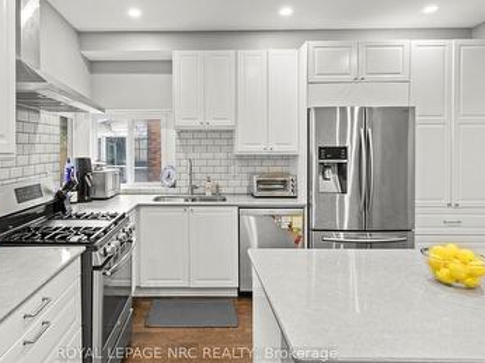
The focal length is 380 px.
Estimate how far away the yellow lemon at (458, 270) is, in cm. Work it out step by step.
Edge pixels: (458, 262), (458, 282)
Actual size ≈ 7.2 cm
Size in the image = 282 − 262 = 20 px
Depth = focal length × actual size ÷ size in the image = 380 × 7.2 ÷ 20 = 136.8 cm
